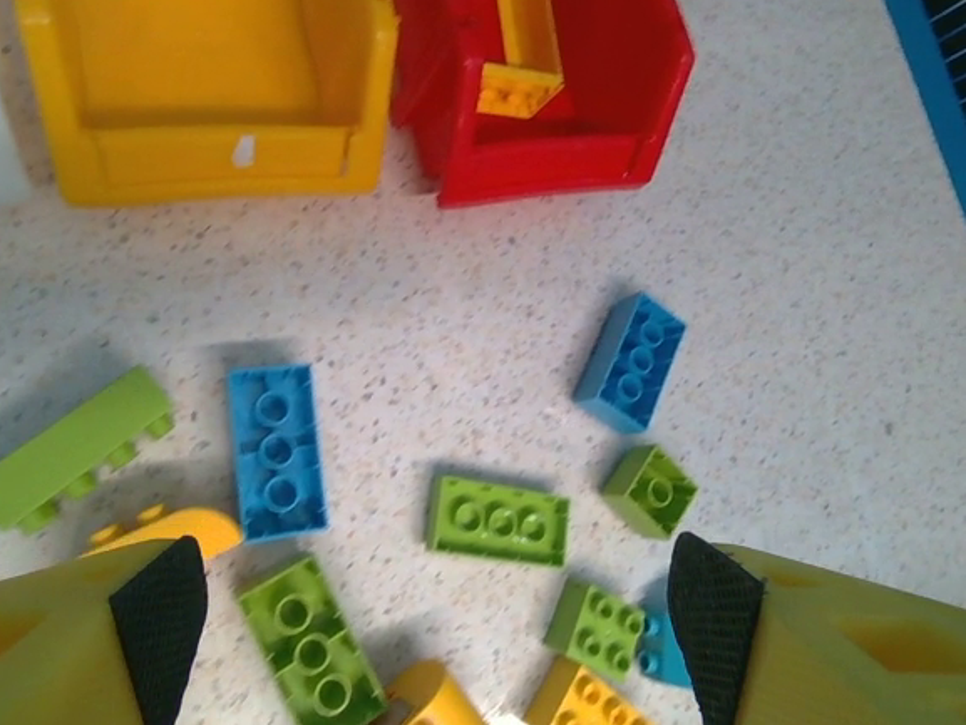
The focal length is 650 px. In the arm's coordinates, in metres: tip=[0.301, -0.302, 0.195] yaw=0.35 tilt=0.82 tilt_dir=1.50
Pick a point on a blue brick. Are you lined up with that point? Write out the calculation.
Blue brick: pixel (272, 399)
Spot straight below the gripper: (264, 532)
Error right in the picture ≈ 0.000 m
Error up in the picture ≈ 0.049 m
Picture right, in the arm's axes = (cos(yaw), sin(yaw)) = (cos(0.35), sin(0.35)) = (0.939, 0.343)
Picture up, in the arm's axes = (-sin(yaw), cos(yaw)) = (-0.343, 0.939)
Move = error right * picture right + error up * picture up = 0.000 * (0.939, 0.343) + 0.049 * (-0.343, 0.939) = (-0.017, 0.046) m
Goal = tip + move = (0.301, -0.302) + (-0.017, 0.046) = (0.284, -0.256) m
Length of the move = sqrt((-0.017)^2 + 0.046^2) = 0.049 m
Lined up (within 0.02 m)? 0.049 >= 0.02, so no
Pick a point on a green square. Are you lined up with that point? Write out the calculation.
Green square: pixel (648, 491)
Spot straight below the gripper: (264, 532)
Error right in the picture ≈ 0.173 m
Error up in the picture ≈ 0.017 m
Picture right, in the arm's axes = (cos(yaw), sin(yaw)) = (cos(0.35), sin(0.35)) = (0.939, 0.343)
Picture up, in the arm's axes = (-sin(yaw), cos(yaw)) = (-0.343, 0.939)
Move = error right * picture right + error up * picture up = 0.173 * (0.939, 0.343) + 0.017 * (-0.343, 0.939) = (0.157, 0.075) m
Goal = tip + move = (0.301, -0.302) + (0.157, 0.075) = (0.458, -0.227) m
Length of the move = sqrt(0.157^2 + 0.075^2) = 0.174 m
Lined up (within 0.02 m)? 0.174 >= 0.02, so no
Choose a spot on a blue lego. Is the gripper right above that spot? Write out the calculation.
Blue lego: pixel (625, 374)
Spot straight below the gripper: (264, 532)
Error right in the picture ≈ 0.167 m
Error up in the picture ≈ 0.072 m
Picture right, in the arm's axes = (cos(yaw), sin(yaw)) = (cos(0.35), sin(0.35)) = (0.939, 0.343)
Picture up, in the arm's axes = (-sin(yaw), cos(yaw)) = (-0.343, 0.939)
Move = error right * picture right + error up * picture up = 0.167 * (0.939, 0.343) + 0.072 * (-0.343, 0.939) = (0.132, 0.125) m
Goal = tip + move = (0.301, -0.302) + (0.132, 0.125) = (0.433, -0.177) m
Length of the move = sqrt(0.132^2 + 0.125^2) = 0.182 m
Lined up (within 0.02 m)? 0.182 >= 0.02, so no
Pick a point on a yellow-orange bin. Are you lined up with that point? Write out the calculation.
Yellow-orange bin: pixel (208, 64)
Spot straight below the gripper: (264, 532)
Error right in the picture ≈ -0.036 m
Error up in the picture ≈ 0.198 m
Picture right, in the arm's axes = (cos(yaw), sin(yaw)) = (cos(0.35), sin(0.35)) = (0.939, 0.343)
Picture up, in the arm's axes = (-sin(yaw), cos(yaw)) = (-0.343, 0.939)
Move = error right * picture right + error up * picture up = -0.036 * (0.939, 0.343) + 0.198 * (-0.343, 0.939) = (-0.102, 0.174) m
Goal = tip + move = (0.301, -0.302) + (-0.102, 0.174) = (0.199, -0.128) m
Length of the move = sqrt((-0.102)^2 + 0.174^2) = 0.202 m
Lined up (within 0.02 m)? 0.202 >= 0.02, so no
